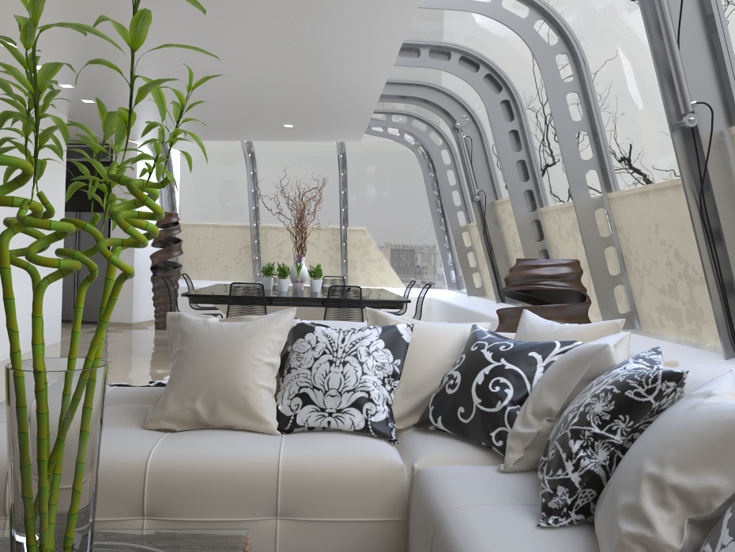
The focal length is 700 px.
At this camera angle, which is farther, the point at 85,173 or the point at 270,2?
the point at 270,2

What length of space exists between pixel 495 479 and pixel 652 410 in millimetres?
638

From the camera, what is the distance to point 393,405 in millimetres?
2983

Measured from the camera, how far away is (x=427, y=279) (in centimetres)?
1190

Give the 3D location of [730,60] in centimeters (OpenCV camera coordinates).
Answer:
(184, -109, 351)

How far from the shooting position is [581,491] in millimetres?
1872

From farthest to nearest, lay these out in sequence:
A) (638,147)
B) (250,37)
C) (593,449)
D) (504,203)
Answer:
(504,203), (250,37), (638,147), (593,449)

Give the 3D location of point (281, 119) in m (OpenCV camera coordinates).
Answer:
(-1.07, -1.95, 8.70)

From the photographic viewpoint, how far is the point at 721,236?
3.68 metres

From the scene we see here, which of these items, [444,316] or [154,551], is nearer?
[154,551]

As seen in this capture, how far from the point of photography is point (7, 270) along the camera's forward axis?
1.45m

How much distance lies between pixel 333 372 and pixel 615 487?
4.58 feet

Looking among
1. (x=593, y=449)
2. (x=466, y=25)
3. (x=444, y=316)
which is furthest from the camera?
(x=444, y=316)

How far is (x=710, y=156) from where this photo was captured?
358 centimetres

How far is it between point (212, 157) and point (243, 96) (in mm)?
4530

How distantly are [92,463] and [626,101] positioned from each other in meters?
4.22

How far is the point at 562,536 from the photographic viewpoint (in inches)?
71.4

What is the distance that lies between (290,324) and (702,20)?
2602 mm

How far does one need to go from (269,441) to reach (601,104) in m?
3.64

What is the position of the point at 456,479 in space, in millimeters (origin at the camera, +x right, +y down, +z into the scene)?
(289, 660, 2282)

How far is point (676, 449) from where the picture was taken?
5.02 feet

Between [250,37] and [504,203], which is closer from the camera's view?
[250,37]

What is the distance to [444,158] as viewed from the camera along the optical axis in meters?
10.4
